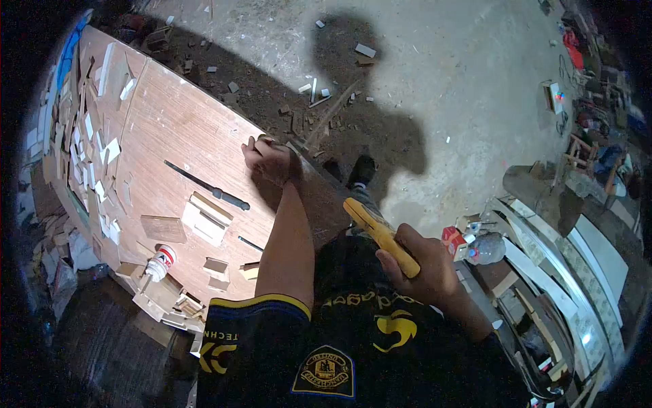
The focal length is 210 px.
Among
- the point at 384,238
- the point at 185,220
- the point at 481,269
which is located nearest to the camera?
the point at 384,238

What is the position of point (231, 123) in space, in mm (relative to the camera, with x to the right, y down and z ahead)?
(-254, -209, 422)

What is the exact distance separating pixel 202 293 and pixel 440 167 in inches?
61.93

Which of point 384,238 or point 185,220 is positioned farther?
point 185,220

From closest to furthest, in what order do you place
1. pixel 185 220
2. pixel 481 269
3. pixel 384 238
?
pixel 384 238
pixel 185 220
pixel 481 269

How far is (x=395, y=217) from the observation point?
4.854ft

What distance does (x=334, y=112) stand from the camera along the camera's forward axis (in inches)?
43.46

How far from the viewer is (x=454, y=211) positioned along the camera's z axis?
60.32 inches

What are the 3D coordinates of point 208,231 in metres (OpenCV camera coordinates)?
(-0.363, 0.056, 0.504)

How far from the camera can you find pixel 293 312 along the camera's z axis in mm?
233

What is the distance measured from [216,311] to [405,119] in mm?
1322

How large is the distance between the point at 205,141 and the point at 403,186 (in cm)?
123.3

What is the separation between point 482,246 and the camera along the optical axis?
1.546 metres

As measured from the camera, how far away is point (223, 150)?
0.454m

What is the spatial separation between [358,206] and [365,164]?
103.4cm

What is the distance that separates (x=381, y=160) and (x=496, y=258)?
1.432m

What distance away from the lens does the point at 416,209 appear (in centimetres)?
145.9

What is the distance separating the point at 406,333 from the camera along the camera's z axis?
22.7 centimetres

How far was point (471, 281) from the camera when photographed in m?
1.596

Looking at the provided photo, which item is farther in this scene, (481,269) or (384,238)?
(481,269)

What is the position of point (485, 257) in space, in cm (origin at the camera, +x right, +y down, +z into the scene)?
(128.6, 40.4, 145.3)

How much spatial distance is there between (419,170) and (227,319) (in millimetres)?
1379
